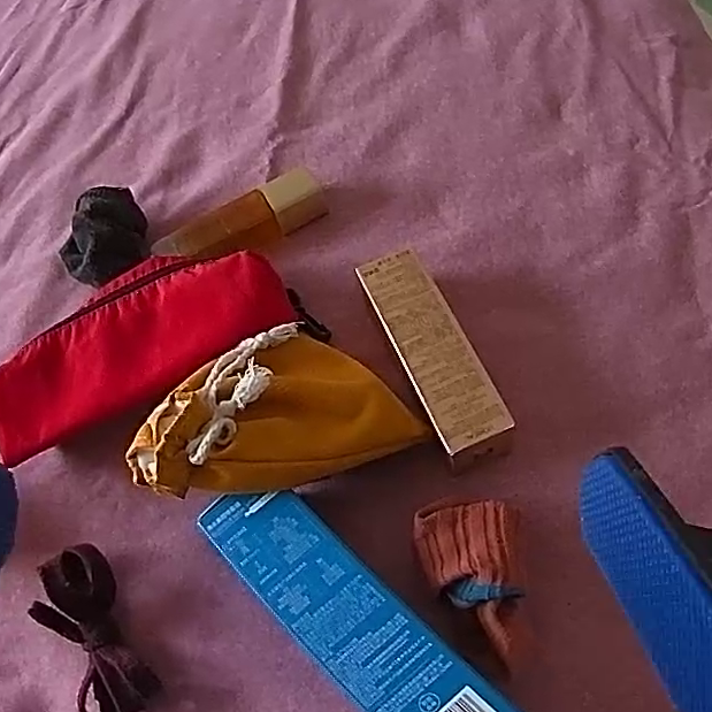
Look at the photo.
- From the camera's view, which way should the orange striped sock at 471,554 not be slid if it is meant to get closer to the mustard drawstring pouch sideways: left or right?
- right
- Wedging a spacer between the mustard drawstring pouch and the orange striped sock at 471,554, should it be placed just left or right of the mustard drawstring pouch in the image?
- right
